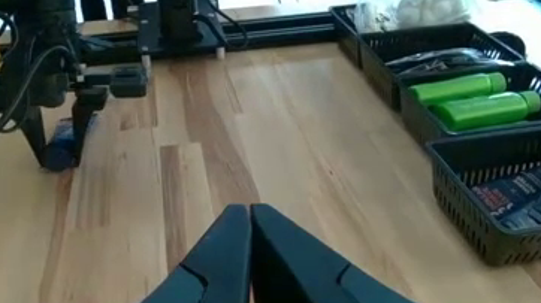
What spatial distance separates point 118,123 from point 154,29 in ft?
0.719

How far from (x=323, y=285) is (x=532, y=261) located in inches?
15.16

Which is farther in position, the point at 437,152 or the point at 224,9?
the point at 224,9

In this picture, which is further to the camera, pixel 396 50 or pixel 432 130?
pixel 396 50

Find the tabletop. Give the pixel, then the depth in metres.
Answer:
(124, 205), 0.436 metres

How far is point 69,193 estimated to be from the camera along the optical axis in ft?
1.464

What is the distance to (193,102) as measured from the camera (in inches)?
23.22

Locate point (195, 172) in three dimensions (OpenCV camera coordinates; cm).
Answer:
(-7.6, 2.1, 47.8)

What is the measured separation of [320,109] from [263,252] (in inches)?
19.62

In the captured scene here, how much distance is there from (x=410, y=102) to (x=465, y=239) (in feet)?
0.519

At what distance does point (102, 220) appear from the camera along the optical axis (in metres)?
0.418

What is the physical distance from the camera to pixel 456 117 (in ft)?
1.579

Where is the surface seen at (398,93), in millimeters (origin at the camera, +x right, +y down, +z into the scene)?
(135, -63, 544)

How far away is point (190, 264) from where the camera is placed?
7.5 centimetres

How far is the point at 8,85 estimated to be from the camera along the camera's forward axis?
0.371m

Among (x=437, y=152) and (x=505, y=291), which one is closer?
(x=505, y=291)

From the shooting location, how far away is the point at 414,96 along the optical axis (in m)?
0.506

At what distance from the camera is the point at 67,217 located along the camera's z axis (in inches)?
16.53
